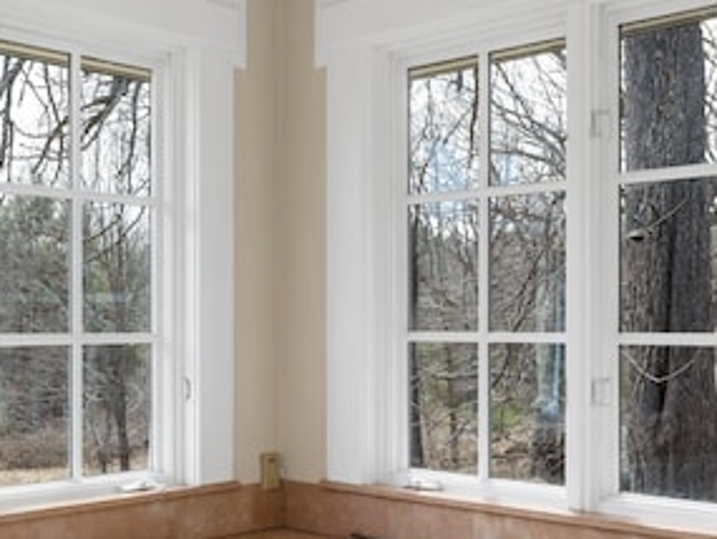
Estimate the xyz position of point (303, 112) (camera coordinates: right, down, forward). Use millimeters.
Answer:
(-176, -492, 3483)

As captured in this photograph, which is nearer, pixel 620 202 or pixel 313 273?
pixel 620 202

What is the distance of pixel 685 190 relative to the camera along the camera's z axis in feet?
9.04

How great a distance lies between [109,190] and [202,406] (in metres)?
0.69

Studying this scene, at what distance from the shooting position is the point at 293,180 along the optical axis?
3511 mm

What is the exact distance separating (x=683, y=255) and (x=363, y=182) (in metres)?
0.98

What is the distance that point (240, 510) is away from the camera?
3.36 m

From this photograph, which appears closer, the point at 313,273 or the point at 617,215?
the point at 617,215

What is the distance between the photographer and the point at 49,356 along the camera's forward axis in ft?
9.80

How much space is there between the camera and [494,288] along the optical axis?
3111mm

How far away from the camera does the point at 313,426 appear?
11.3 feet

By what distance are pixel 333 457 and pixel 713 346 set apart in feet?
3.95

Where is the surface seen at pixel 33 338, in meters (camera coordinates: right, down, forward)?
(-0.87, 0.19, 2.92)

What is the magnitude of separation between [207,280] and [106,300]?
310mm

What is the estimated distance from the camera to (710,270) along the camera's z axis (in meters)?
2.71

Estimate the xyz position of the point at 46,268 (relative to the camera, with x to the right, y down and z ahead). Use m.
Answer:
(-0.86, 0.00, 2.99)

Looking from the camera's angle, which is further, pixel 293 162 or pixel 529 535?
pixel 293 162

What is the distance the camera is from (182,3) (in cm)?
323

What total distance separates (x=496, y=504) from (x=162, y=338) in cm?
109

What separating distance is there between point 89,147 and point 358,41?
858mm

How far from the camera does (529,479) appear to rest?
9.95ft
